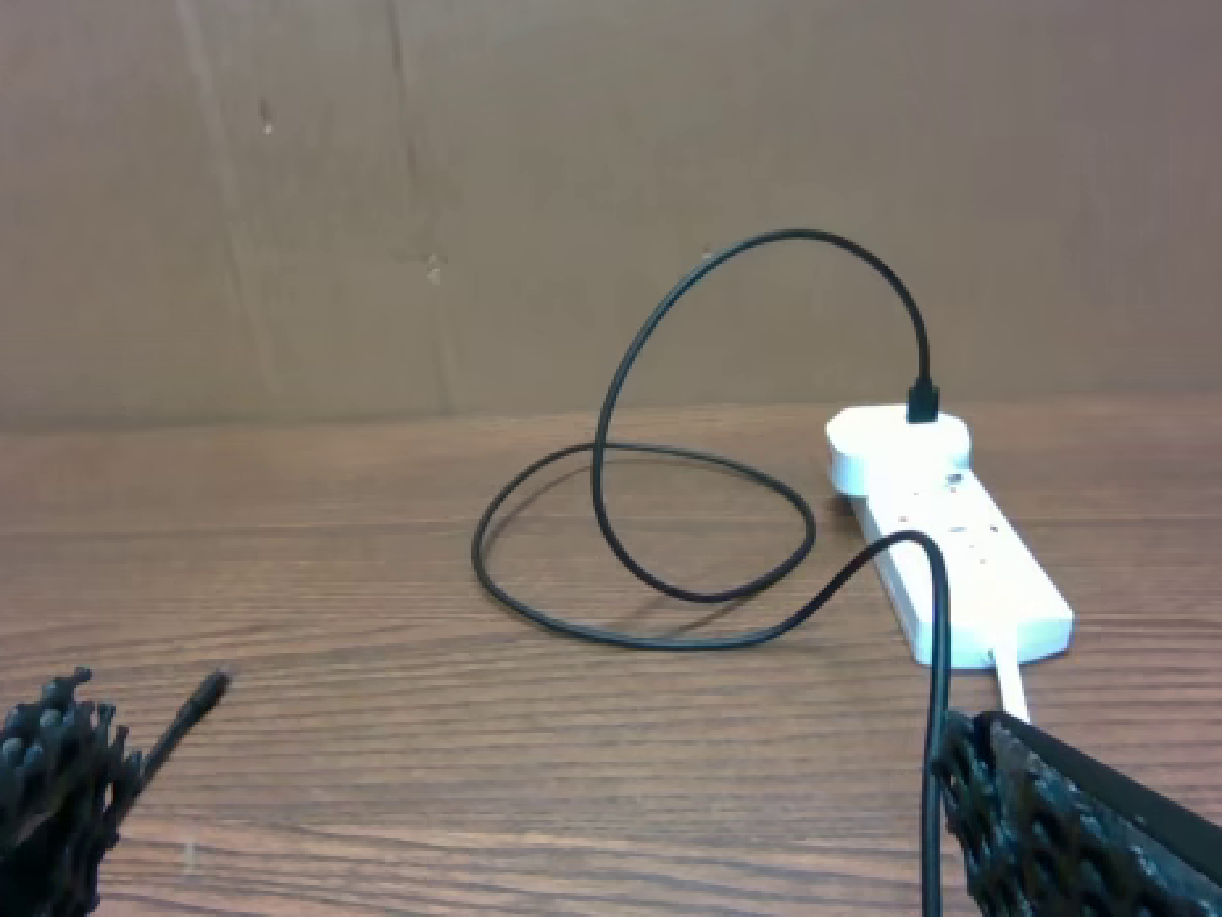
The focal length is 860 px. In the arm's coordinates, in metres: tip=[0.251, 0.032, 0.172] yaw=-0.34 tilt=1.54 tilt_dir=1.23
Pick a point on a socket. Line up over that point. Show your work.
Socket: at (970, 562)
Going straight down, the gripper lands: below the image
Error right in the image ≈ 0.177 m
Error up in the image ≈ 0.255 m
Image right, in the arm's axes = (cos(yaw), sin(yaw)) = (cos(-0.34), sin(-0.34)) = (0.943, -0.333)
Image up, in the arm's axes = (-sin(yaw), cos(yaw)) = (0.333, 0.943)
Move = error right · image right + error up · image up = 0.177 · (0.943, -0.333) + 0.255 · (0.333, 0.943) = (0.252, 0.182) m
Target = tip + move = (0.251, 0.032) + (0.252, 0.182) = (0.503, 0.214) m
Distance to move = √(0.252² + 0.182²) = 0.311 m
Already lined up (within 0.02 m)? 0.311 ≥ 0.02, so no
